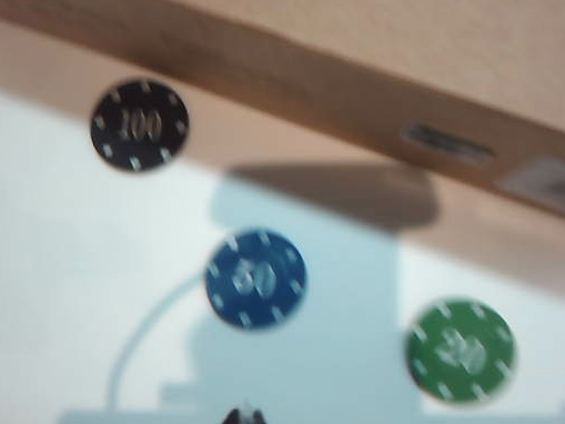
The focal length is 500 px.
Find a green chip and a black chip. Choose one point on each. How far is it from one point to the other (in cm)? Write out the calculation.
Green chip: pixel (460, 343), depth ~ 18.6 cm
Black chip: pixel (139, 119), depth ~ 20.1 cm
Difference in the image plane ~ 14.9 cm
Depth difference = 20.1 - 18.6 = 1.5 cm
Distance = sqrt(difference in the image plane**2 + depth difference**2) = sqrt(14.9**2 + 1.5**2) = 15.0 cm
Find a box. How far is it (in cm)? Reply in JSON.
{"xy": [482, 67], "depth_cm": 13.0}
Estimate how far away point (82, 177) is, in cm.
20.0
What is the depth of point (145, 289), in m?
0.194
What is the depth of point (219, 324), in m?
0.192
